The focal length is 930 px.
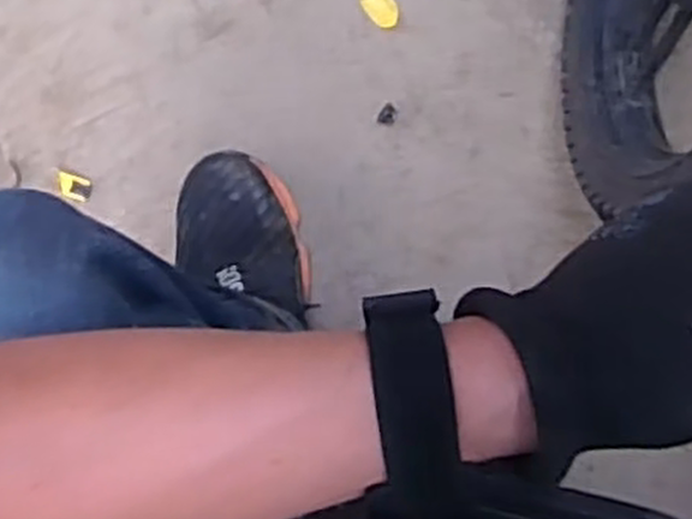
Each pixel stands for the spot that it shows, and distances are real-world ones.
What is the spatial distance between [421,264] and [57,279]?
457 mm

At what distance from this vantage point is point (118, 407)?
24.5 cm

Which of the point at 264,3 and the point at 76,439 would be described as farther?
the point at 264,3

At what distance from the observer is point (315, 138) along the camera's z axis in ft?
2.449

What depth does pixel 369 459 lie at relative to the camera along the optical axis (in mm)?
261

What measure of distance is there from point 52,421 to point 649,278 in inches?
6.42

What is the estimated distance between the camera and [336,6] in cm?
73.1

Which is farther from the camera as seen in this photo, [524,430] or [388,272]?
[388,272]

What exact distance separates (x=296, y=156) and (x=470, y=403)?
1.685ft

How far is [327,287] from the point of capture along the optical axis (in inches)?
29.71

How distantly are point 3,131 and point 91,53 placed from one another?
0.103 metres

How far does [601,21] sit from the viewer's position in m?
0.650

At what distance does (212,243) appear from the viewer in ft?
2.277

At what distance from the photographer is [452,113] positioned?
0.731 m

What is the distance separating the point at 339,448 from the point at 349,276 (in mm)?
497

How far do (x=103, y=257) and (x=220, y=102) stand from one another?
43.6 cm

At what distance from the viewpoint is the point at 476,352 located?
0.258 meters

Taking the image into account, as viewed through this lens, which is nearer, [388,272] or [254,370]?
[254,370]

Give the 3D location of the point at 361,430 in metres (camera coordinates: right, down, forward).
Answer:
(0.004, 0.047, 0.256)

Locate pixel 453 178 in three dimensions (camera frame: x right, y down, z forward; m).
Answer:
(0.084, -0.064, 0.732)

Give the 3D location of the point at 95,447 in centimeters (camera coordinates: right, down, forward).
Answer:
(-6.5, 4.9, 24.0)
